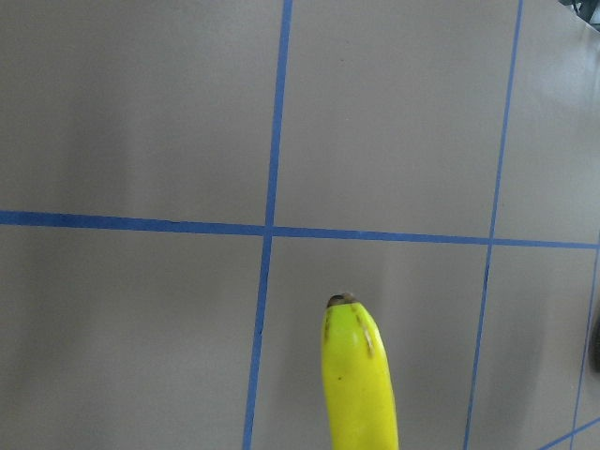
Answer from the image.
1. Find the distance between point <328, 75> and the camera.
0.45 m
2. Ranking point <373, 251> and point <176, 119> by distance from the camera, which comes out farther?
Point <373, 251>
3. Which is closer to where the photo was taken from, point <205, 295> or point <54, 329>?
Point <54, 329>
